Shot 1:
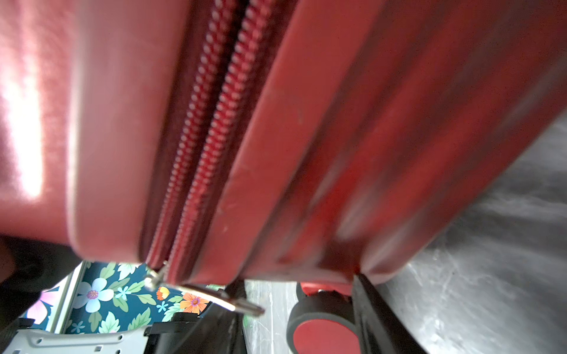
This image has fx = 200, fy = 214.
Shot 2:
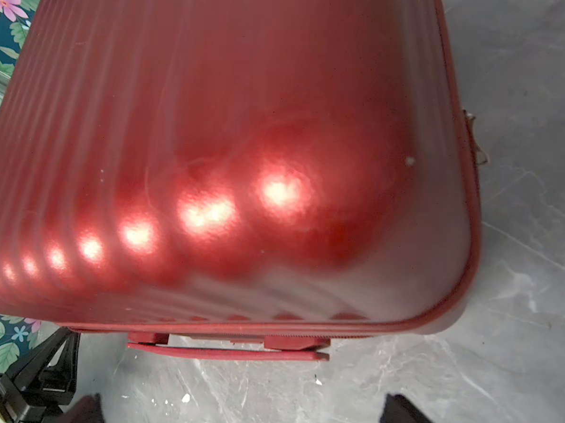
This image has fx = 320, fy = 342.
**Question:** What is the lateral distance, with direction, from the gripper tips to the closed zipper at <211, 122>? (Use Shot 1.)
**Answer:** 0.8 in left.

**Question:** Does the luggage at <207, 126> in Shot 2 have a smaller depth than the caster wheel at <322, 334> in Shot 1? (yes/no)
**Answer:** Yes.

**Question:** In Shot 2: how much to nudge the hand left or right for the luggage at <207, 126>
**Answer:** 0.3 in left.

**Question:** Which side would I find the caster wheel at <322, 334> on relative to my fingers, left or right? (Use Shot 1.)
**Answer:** Right.

